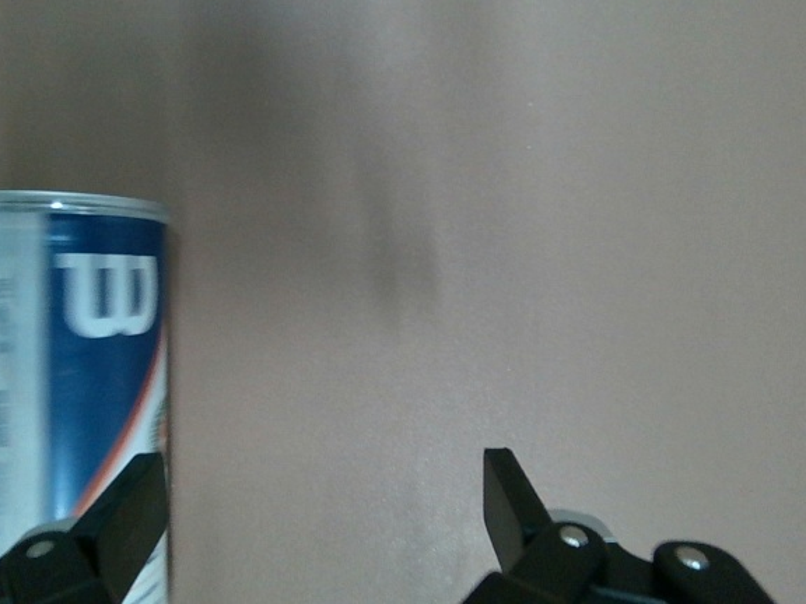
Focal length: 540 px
(1) In this wrist-cam shot, is the tennis can at (x=65, y=380) right of the fingers? Answer yes or no.
Solution: no
(2) In the wrist-mounted camera's picture, how far above or below the tool's aim does the tennis can at (x=65, y=380) appear? Answer in a sentence.
Solution: The gripper's vertical error to the tennis can at (x=65, y=380), expressed in its own frame, is 14 millimeters up.
(3) how far forward must the claw go to be level with the tennis can at (x=65, y=380)
Answer in a sentence.
Solution: In the pointing direction, the distance still to close between the jaws and the tennis can at (x=65, y=380) is 41 millimeters.
